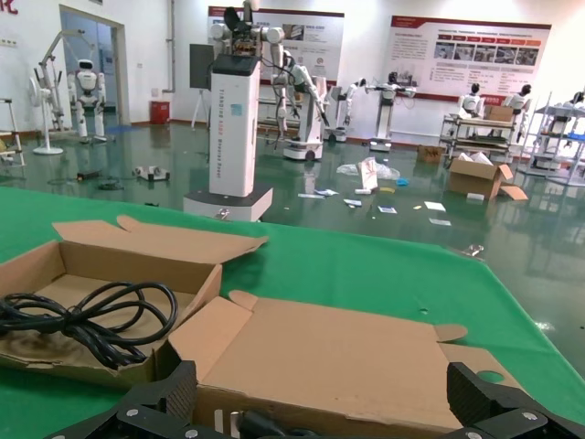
### how far the surface at (98, 195) from the surface at (225, 363)
3.55 m.

### What's the camera depth reading for the surface at (288, 268)?
0.61 m.

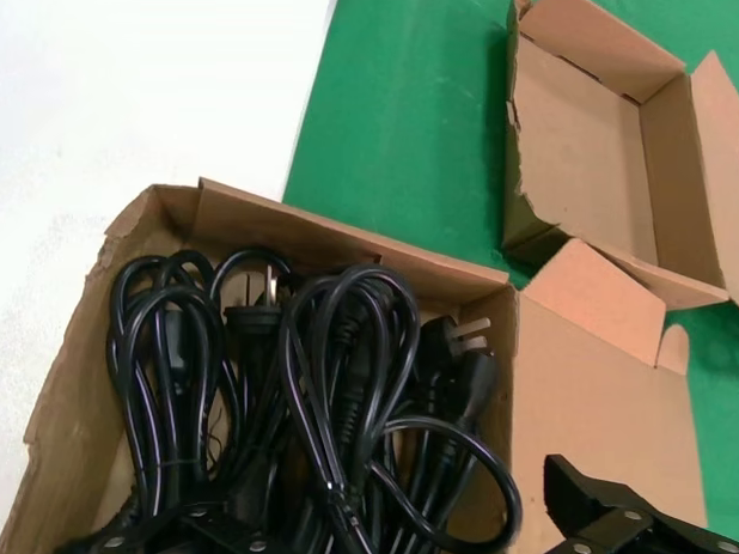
### how far the surface at (46, 369) from the surface at (200, 11)
0.24 m.

### What's the camera depth reading for the surface at (520, 229)?
0.32 m.

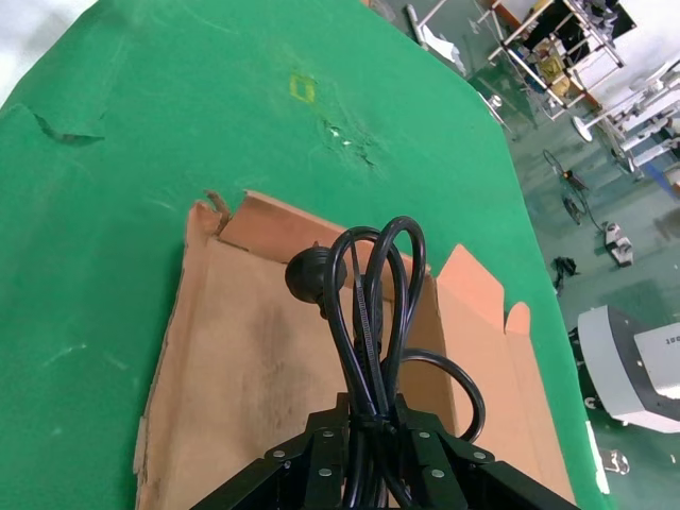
### how far the surface at (657, 200) from the surface at (351, 193)
6.24 m.

### What's the camera depth reading for the surface at (351, 193)?
0.43 m.

